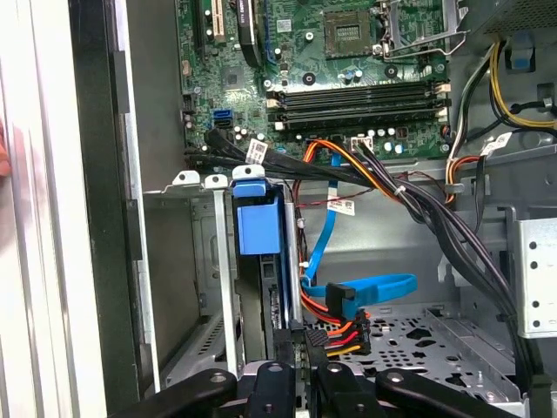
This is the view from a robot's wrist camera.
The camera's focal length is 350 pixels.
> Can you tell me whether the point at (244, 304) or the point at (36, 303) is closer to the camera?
The point at (244, 304) is nearer the lens.
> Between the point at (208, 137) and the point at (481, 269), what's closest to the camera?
I'd say the point at (481, 269).
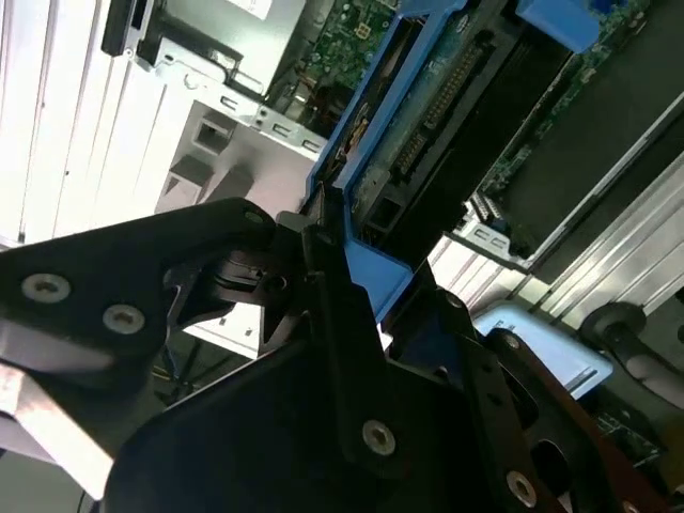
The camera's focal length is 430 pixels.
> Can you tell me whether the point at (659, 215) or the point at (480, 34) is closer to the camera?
The point at (480, 34) is nearer the lens.
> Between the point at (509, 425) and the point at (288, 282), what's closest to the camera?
I'd say the point at (509, 425).
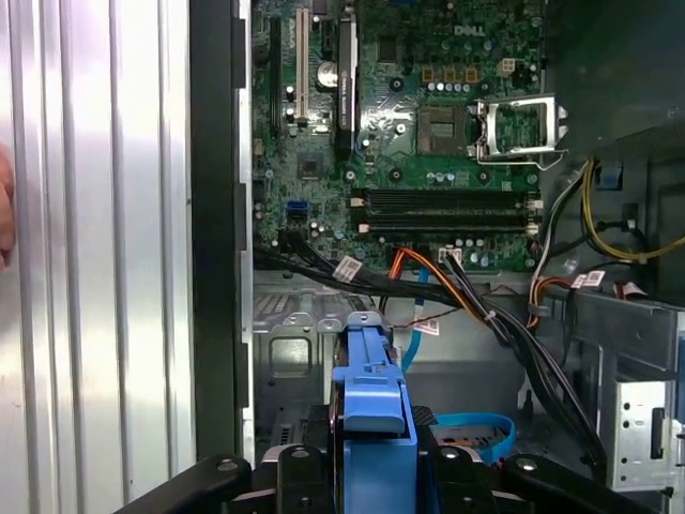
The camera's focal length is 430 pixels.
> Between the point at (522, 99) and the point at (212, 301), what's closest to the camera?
I'd say the point at (212, 301).
